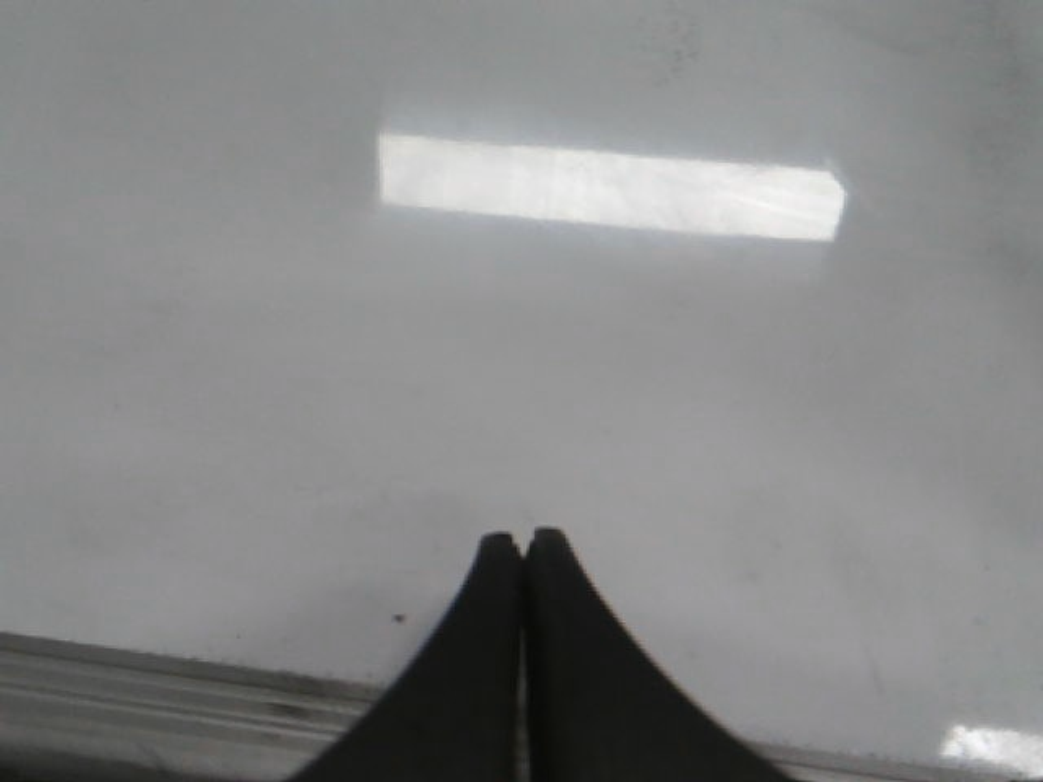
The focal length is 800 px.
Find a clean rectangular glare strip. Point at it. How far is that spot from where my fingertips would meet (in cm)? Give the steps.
Where the fingertips would meet: at (532, 590), depth ≈ 11.7 cm
Clean rectangular glare strip: at (509, 180), depth ≈ 18.3 cm
Ahead = object depth − fingertip depth = 18.3 − 11.7 = 6.6 cm
Right of the fingertips ≈ -0.5 cm
Down from the fingertips ≈ -7.6 cm
Straight-line distance = √(ahead² + right² + down²) = √(6.6² + (-0.5)² + (-7.6)²) = 10.1 cm
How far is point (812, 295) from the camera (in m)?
0.180
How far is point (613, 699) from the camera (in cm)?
7.3
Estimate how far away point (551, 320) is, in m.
0.176
